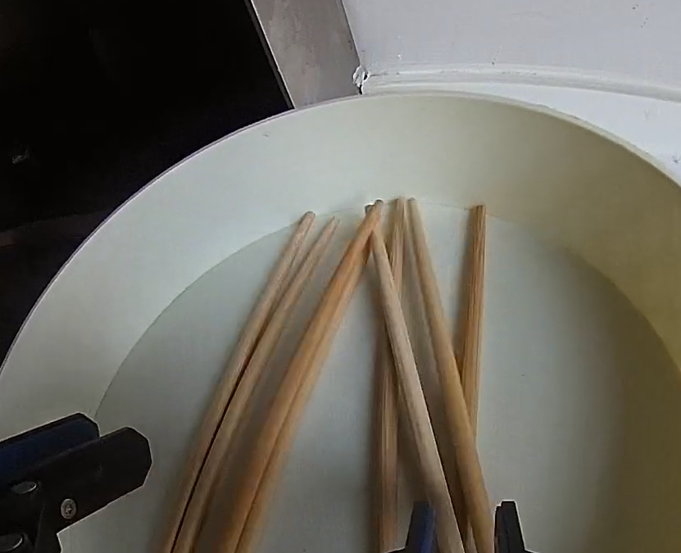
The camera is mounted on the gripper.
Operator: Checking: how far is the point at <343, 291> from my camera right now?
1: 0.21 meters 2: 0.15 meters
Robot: 1
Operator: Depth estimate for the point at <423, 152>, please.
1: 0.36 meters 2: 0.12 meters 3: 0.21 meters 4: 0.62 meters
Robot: 3
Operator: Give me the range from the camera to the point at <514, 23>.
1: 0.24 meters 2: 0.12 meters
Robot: 1
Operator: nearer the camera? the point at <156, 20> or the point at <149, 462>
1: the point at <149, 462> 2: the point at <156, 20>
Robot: 1
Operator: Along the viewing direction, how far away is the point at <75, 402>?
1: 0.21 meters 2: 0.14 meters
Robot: 1
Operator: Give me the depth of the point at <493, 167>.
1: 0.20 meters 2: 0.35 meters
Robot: 1
